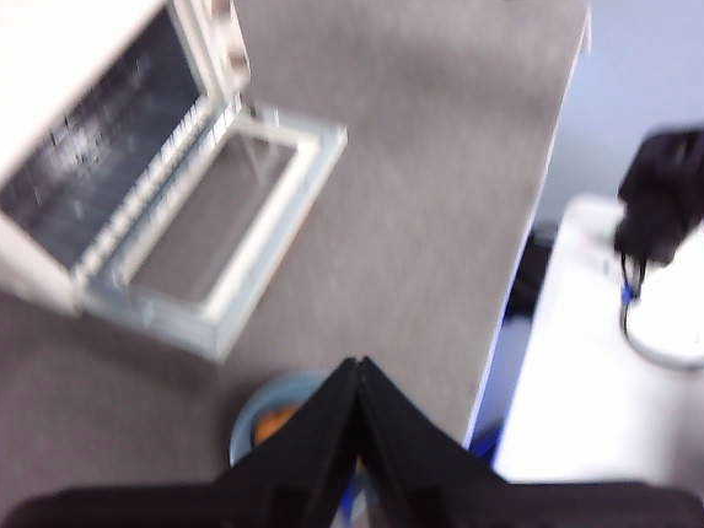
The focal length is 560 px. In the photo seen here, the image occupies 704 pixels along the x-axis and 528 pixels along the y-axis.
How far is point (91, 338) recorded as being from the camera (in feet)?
1.849

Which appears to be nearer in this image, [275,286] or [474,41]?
[275,286]

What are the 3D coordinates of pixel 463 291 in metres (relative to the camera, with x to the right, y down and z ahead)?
(0.114, 0.028, 0.567)

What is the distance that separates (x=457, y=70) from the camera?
71.8 cm

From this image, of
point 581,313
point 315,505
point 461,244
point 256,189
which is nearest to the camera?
point 315,505

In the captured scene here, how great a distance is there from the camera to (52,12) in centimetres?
48.2

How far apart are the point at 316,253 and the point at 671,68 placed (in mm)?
1760

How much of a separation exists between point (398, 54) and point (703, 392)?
52.5cm

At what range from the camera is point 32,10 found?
1.588 feet

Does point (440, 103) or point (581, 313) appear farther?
point (440, 103)

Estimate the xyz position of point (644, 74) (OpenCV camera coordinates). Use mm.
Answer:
(955, -621, 1823)

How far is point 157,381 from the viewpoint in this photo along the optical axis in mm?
538

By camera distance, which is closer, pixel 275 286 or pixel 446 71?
pixel 275 286

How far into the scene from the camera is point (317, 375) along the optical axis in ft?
1.749

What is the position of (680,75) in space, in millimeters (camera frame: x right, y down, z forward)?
(1067, -615, 1814)

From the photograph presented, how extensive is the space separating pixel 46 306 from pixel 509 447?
18.86 inches

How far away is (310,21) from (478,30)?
23.1cm

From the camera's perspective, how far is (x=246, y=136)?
0.682 metres

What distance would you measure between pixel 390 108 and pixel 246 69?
0.182 metres

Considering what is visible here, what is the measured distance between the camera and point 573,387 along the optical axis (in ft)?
1.683

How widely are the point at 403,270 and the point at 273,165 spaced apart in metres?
0.208

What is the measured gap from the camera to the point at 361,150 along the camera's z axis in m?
0.664

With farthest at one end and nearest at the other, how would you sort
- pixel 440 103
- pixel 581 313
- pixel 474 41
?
pixel 474 41
pixel 440 103
pixel 581 313
